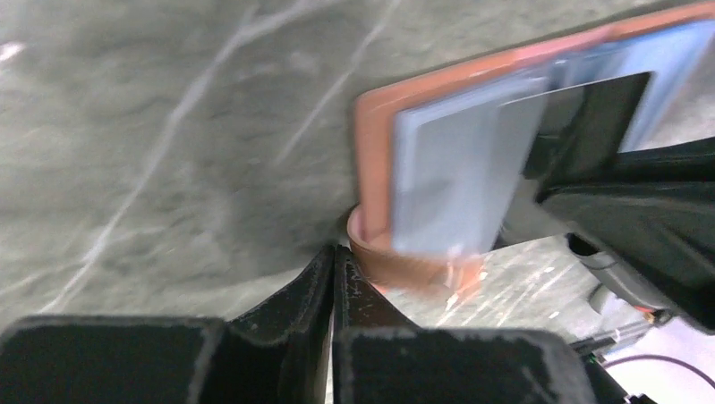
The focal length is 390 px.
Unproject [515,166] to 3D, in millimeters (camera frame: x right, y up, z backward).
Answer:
(63, 14, -155)

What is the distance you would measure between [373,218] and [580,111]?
86mm

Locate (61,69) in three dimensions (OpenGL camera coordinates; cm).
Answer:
(-6.0, 2.7, -7.6)

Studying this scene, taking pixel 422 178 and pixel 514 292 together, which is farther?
pixel 514 292

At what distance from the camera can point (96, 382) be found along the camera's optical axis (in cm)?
3.0

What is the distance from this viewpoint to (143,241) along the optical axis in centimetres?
10.9

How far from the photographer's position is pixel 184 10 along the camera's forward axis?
0.08 meters

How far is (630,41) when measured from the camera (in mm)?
147

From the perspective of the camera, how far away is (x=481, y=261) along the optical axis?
0.21m

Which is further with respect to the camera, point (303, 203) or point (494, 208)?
point (494, 208)

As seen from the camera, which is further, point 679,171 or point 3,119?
point 679,171

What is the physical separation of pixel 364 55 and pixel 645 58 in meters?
0.13

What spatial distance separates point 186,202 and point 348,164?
0.05 m

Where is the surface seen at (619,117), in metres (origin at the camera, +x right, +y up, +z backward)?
(0.097, 0.031, -0.145)

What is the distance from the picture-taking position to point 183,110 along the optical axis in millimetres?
92

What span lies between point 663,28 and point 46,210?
21.5 cm

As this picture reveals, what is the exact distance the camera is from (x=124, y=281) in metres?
0.12

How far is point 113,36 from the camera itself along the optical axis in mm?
76

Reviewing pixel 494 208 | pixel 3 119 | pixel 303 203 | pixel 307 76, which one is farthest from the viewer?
pixel 494 208

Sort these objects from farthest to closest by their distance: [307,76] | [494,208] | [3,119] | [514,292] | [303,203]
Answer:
1. [514,292]
2. [494,208]
3. [303,203]
4. [307,76]
5. [3,119]

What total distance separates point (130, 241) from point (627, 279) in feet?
0.98

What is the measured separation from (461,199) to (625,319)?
0.52 meters

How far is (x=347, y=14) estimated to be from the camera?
0.10 m
